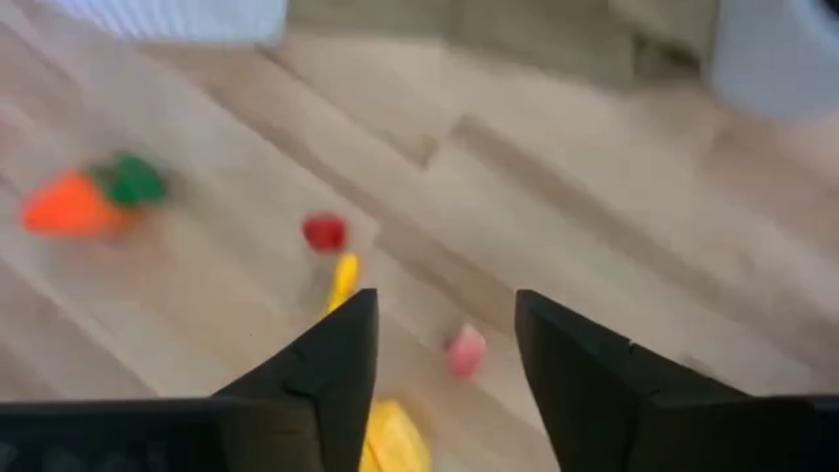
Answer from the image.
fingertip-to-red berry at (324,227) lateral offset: left: 2.6 inches
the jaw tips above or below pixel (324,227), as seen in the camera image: below
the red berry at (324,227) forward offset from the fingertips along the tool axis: 5.7 inches
